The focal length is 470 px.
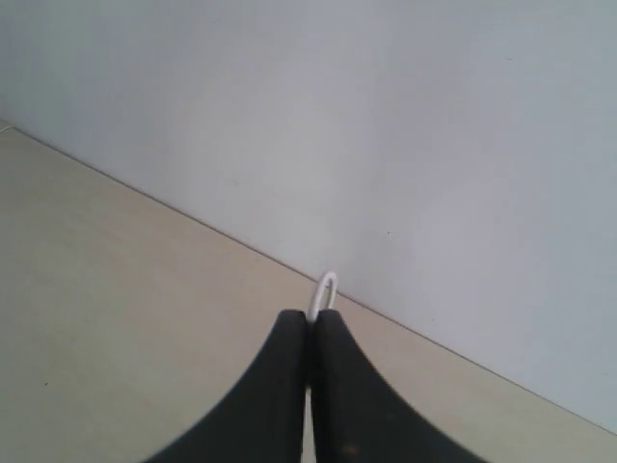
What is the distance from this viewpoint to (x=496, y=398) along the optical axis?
0.624 m

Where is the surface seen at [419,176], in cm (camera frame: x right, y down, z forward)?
(12.1, -4.0, 51.1)

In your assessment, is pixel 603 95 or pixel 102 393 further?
pixel 102 393

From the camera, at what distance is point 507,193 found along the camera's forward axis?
0.469 metres

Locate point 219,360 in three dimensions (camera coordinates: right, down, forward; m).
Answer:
(-0.117, 0.196, 0.635)

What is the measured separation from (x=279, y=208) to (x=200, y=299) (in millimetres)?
180

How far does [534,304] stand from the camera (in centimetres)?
53.6

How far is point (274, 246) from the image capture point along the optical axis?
74.0 cm

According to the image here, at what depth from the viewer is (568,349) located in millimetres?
552

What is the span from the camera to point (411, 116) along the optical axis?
1.548ft

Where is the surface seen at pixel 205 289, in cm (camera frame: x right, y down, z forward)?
(-15.2, 11.5, 71.3)

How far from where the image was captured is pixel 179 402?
0.593 metres

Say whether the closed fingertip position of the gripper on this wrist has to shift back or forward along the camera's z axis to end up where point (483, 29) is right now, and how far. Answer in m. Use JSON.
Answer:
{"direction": "forward", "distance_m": 0.269}

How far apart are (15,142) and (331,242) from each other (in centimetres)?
66.9

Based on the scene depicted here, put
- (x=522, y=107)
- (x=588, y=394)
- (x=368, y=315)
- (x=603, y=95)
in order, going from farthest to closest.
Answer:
(x=368, y=315) → (x=588, y=394) → (x=522, y=107) → (x=603, y=95)

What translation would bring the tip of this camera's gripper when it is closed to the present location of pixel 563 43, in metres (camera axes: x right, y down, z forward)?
(0.196, -0.161, 0.245)

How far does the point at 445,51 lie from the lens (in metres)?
0.416

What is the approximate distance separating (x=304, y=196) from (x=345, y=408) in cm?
55.6

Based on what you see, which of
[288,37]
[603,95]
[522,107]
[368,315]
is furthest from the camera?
[368,315]

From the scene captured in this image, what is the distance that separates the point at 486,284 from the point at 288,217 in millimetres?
274

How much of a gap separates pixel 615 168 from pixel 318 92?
11.20 inches

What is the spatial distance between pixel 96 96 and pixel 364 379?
0.761 metres

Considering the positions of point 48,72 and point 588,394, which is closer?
point 588,394

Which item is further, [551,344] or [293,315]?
[551,344]

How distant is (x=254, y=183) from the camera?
0.668 metres

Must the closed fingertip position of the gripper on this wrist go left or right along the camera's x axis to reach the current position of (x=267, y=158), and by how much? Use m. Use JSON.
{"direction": "left", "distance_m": 0.051}

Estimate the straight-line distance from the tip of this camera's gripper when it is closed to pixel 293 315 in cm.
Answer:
1.2
